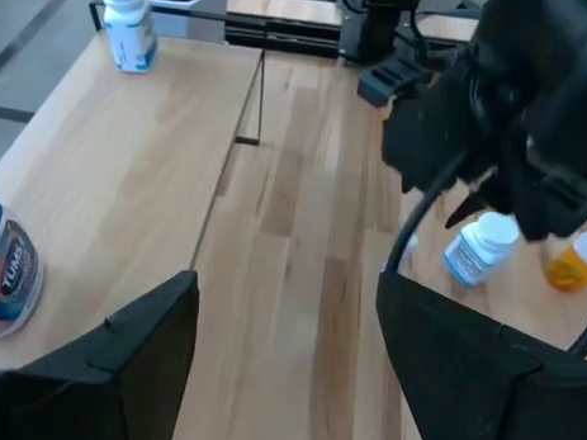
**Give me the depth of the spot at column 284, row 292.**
Approx. 0.459 m.

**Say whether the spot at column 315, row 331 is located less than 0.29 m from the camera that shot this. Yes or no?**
No.

